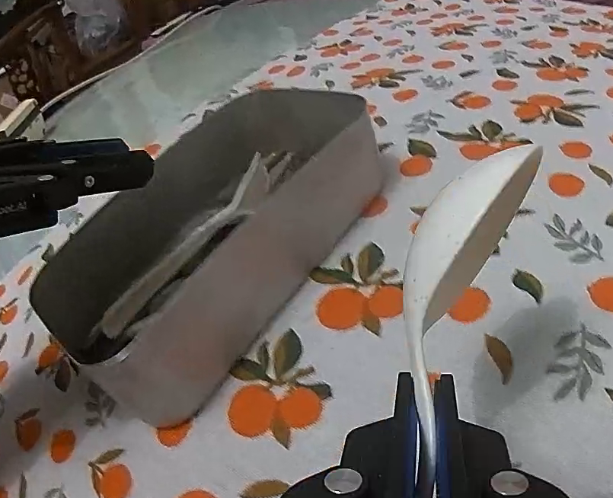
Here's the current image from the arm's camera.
Distance from camera: which is greater, the surface at (212, 210) or the surface at (493, 171)? The surface at (212, 210).
More than 9in between the camera and the white plastic rice spoon at (474, 233)? Write 1 for yes and 0 for no. 0
hey which is further back, the surface at (558, 410) or the surface at (264, 42) The surface at (264, 42).
Say which is more distant from the camera: the surface at (102, 451) or the surface at (93, 264). The surface at (93, 264).
Let me check the distance from the white plastic rice spoon at (474, 233) to the surface at (558, 410). (Unit: inches) Roughly 3.7in.
